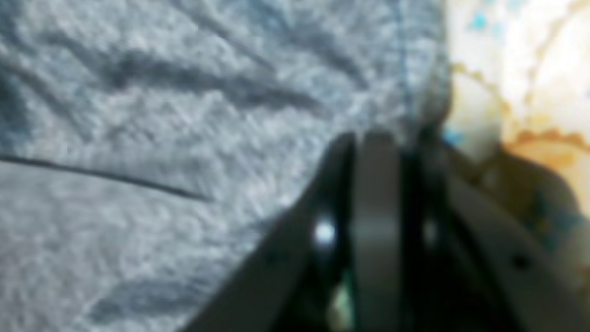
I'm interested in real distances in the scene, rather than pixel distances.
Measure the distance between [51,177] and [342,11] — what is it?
0.353 ft

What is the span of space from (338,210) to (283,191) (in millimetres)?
46

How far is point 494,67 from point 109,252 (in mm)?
116

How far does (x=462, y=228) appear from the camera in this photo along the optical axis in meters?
0.082

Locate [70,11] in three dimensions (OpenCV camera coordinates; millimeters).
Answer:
(-64, -45, 183)

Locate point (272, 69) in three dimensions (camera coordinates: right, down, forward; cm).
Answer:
(-0.4, -2.2, 13.8)

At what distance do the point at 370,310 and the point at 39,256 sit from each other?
0.132m

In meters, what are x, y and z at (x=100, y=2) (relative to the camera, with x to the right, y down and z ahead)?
(-0.053, -0.046, 0.175)

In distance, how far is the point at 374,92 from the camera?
0.120 meters

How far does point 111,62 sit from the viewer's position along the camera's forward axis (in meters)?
0.172

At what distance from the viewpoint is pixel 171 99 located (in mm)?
158

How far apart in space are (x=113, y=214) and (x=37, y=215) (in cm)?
3.2

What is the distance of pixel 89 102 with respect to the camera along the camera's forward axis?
0.585ft

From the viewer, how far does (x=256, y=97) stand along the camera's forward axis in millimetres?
140

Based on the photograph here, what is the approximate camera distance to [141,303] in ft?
0.515

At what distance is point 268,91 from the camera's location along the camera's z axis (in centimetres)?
13.8

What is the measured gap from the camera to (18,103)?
0.198 metres

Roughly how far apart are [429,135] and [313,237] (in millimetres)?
44
